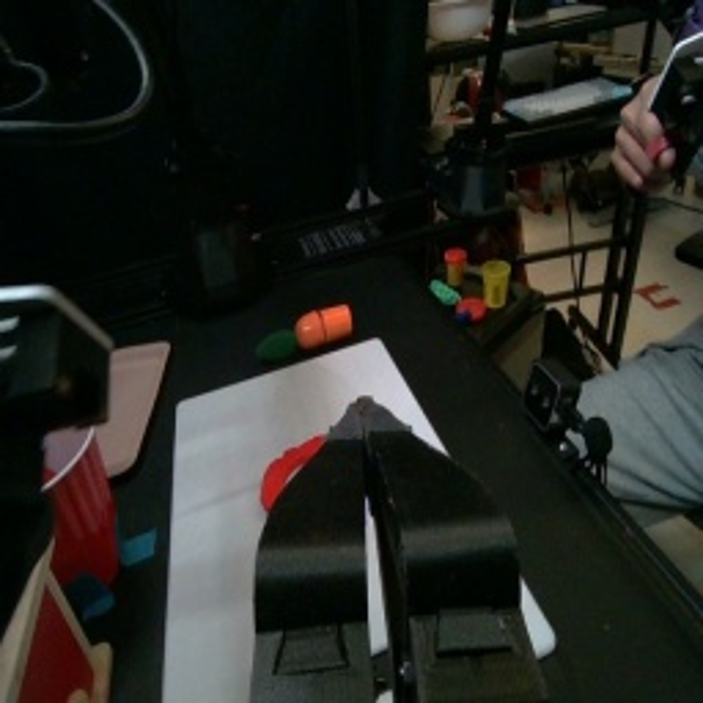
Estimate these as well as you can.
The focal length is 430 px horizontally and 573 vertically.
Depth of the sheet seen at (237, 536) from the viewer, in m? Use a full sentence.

The sheet seen at (237, 536) is at a depth of 0.377 meters.

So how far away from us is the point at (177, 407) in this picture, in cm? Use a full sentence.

Along the camera's viewing axis, the point at (177, 407) is 51.4 centimeters out.

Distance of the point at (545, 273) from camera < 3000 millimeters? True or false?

True.

